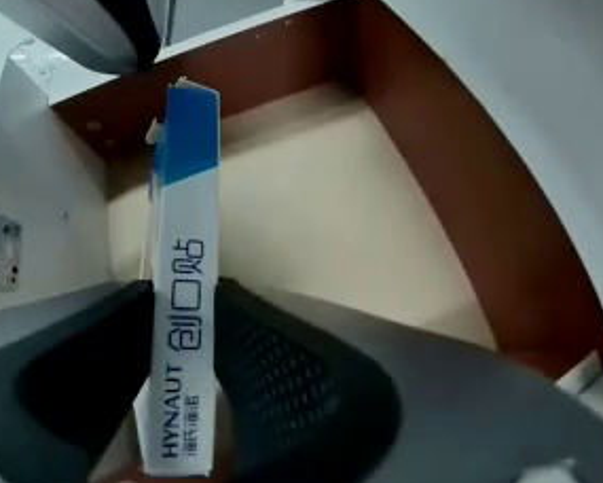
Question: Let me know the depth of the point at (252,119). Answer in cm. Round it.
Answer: Close to 30 cm.

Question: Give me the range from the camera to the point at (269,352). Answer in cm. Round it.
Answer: Depth: 9 cm.

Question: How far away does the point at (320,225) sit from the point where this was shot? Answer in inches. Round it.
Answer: It's 11 in away.

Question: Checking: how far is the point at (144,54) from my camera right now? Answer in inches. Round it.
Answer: Roughly 4 in from the viewpoint.

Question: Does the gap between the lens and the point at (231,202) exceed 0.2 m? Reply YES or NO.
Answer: YES

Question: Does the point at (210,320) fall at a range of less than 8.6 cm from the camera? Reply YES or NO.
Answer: NO

